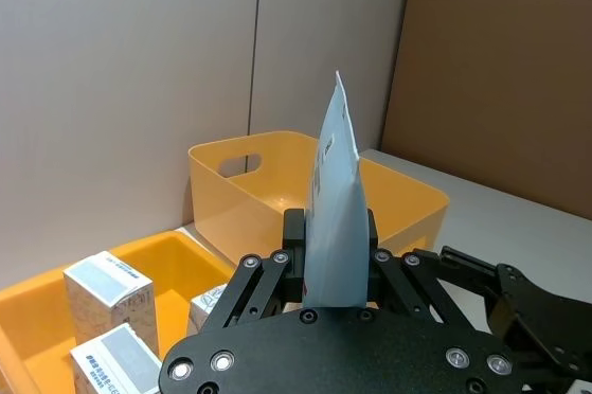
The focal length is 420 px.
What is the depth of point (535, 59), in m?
0.759
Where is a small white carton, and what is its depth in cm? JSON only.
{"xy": [110, 294], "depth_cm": 29.7}
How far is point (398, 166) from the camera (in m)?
0.913
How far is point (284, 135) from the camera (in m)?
0.671
